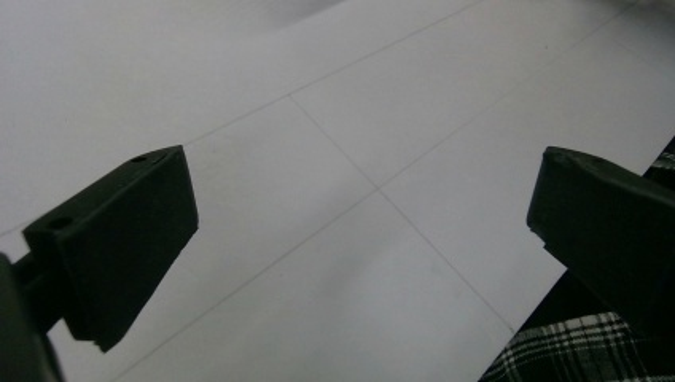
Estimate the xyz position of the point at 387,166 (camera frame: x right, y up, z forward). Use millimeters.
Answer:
(32, 16, 223)

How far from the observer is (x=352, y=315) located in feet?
0.570

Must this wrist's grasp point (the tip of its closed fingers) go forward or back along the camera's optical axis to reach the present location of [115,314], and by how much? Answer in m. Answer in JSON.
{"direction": "back", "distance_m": 0.044}

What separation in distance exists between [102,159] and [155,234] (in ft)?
0.515

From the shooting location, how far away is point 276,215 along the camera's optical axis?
19.5 centimetres

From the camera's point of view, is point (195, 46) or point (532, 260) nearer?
point (532, 260)

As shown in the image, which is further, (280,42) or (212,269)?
(280,42)

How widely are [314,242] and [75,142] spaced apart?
0.151 m

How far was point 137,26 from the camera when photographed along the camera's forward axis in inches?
9.98

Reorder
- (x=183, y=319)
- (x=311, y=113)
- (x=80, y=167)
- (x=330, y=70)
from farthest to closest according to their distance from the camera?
(x=330, y=70) > (x=311, y=113) > (x=80, y=167) > (x=183, y=319)

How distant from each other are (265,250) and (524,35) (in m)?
0.304

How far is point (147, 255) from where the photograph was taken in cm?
7.2

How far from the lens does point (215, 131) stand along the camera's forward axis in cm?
21.8

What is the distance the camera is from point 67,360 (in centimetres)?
14.7

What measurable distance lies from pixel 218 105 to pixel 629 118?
32.1cm

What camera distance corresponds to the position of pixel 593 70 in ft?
0.998

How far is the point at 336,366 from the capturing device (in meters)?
0.161

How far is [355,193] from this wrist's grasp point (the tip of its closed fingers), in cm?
10.2

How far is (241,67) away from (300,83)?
0.144 feet

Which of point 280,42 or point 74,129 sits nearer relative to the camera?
point 74,129

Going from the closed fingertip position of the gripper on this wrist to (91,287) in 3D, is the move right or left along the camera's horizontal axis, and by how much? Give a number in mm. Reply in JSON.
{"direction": "left", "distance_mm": 46}

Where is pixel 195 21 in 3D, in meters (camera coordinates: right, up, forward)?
(-0.110, 0.131, 0.265)

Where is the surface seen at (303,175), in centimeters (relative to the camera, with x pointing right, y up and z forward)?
(-2.1, 0.9, 21.0)

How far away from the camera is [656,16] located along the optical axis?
365 mm

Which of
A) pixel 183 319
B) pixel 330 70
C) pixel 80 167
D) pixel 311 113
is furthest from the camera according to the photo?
pixel 330 70

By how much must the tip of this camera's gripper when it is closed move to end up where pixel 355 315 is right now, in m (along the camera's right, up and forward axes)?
(0.004, -0.068, 0.066)

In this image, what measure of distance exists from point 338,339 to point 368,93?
16.9 cm
